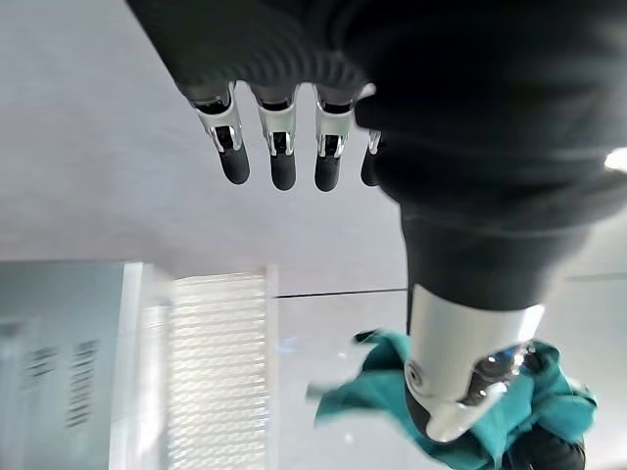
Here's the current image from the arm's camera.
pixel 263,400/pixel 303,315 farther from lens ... Pixel 303,315
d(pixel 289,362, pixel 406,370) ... 30.5 in
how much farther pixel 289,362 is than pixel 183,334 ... 16.0 in
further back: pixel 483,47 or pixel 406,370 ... Pixel 406,370
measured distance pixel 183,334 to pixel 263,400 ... 5.6 in
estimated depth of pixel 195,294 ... 17.0 in
